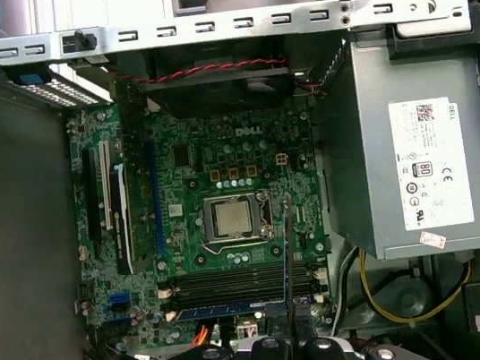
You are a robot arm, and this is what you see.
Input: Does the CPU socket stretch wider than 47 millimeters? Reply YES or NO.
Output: YES
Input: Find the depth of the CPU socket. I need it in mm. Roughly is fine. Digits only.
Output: 347
